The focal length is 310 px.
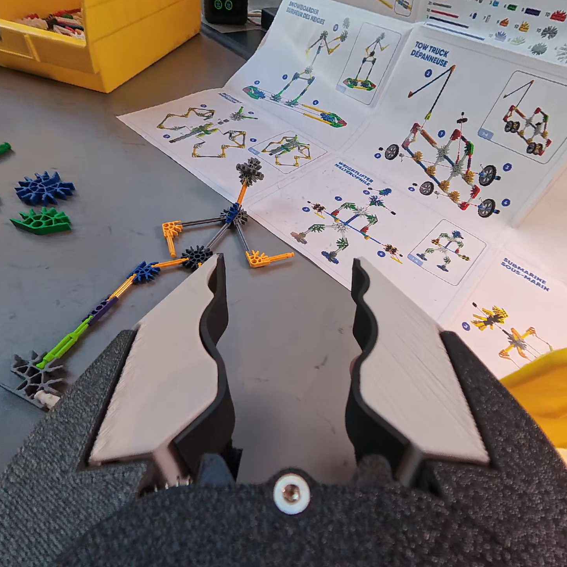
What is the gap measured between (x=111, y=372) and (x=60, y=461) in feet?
0.07

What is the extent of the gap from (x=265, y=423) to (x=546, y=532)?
136mm

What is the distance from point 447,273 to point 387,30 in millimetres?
262

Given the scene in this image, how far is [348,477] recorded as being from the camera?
156 mm

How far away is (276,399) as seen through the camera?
177 millimetres

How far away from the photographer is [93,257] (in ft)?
0.74

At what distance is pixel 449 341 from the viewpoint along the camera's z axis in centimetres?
8.7

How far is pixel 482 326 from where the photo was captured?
22.5 cm

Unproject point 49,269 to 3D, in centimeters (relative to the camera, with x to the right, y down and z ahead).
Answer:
(-15.5, -0.9, 21.5)

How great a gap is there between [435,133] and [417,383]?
0.32 metres

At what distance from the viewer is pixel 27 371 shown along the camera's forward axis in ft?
0.55

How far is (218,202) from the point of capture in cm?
27.8

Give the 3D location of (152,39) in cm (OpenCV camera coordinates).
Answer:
(-16.3, -30.6, 41.1)

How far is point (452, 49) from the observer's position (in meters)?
0.29

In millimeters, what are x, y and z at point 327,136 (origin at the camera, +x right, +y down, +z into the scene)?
(52, -166, 360)

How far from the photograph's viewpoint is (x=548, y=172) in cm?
26.1

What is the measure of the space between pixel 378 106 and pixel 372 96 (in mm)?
14

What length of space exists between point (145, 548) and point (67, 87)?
46.6 cm
